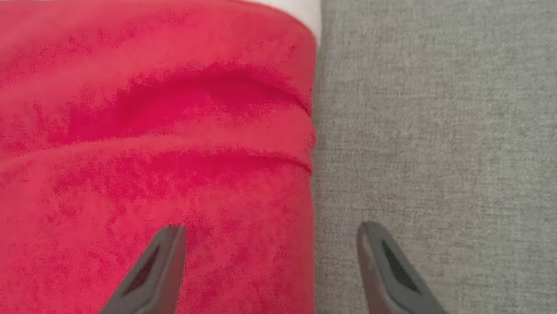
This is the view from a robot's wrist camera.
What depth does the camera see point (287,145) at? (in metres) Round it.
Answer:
0.13 metres
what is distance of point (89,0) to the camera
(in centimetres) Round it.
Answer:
14 centimetres
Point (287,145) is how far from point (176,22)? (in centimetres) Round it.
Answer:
5 centimetres
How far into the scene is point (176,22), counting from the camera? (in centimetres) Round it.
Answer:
13 centimetres
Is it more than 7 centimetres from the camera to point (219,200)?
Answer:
Yes
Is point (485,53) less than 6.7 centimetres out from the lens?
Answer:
No
